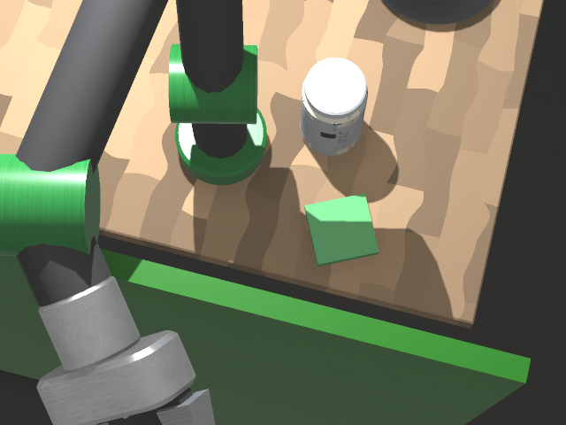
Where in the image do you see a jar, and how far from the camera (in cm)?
(332, 106), 121.8 cm

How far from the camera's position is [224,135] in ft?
4.049

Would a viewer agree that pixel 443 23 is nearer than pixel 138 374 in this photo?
No

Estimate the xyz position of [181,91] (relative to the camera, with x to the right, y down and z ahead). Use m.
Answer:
(-0.096, -0.114, 1.137)

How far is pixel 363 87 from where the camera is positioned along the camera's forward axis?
1.223 metres

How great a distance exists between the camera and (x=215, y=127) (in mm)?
1204

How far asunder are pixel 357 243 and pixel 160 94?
28.1 cm

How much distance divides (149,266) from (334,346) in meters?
0.168

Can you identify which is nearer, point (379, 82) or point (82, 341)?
point (82, 341)

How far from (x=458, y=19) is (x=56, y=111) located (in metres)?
0.631

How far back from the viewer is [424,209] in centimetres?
132.2

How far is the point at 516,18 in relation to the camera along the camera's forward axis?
1.386 meters

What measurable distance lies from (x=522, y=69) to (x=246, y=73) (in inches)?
15.23

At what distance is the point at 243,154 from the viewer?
1.302 metres

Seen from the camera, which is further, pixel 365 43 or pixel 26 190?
pixel 365 43

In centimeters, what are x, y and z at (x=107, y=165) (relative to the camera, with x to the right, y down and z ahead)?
(-19.5, -5.3, 133.4)

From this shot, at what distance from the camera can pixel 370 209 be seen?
52.05 inches

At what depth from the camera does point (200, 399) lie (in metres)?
0.883
